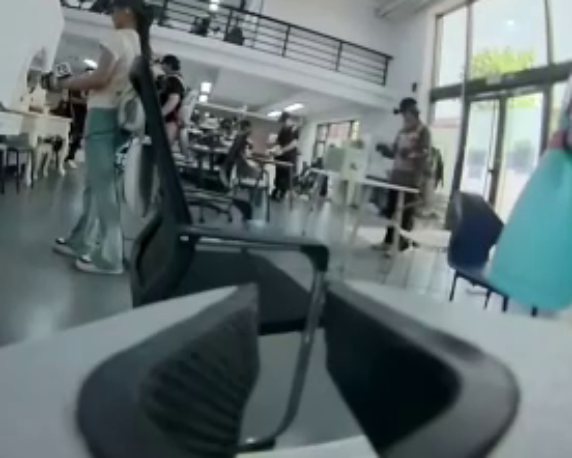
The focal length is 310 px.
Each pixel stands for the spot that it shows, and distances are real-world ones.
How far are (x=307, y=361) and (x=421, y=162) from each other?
7.552 feet

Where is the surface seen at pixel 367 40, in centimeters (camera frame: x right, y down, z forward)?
(178.0, -383.3, 556.9)

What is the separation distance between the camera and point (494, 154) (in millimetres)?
4234

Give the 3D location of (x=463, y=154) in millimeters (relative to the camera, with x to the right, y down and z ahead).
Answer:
(2989, -1107, 4770)

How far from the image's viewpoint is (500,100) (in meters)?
4.043

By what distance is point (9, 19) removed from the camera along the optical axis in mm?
1686

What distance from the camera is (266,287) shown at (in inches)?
36.95

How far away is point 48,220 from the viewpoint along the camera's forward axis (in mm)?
1981

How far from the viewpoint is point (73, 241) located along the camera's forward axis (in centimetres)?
166.3

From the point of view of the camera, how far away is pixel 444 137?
16.632 feet

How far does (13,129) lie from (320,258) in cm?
220.3

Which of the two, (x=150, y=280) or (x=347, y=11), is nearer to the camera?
(x=150, y=280)

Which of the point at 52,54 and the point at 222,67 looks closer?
the point at 52,54

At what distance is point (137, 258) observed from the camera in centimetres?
84.5

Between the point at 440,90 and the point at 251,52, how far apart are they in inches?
140.04

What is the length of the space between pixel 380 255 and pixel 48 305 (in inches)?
105.58

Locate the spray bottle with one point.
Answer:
(546, 231)

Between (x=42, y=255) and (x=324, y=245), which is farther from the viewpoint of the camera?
(x=42, y=255)
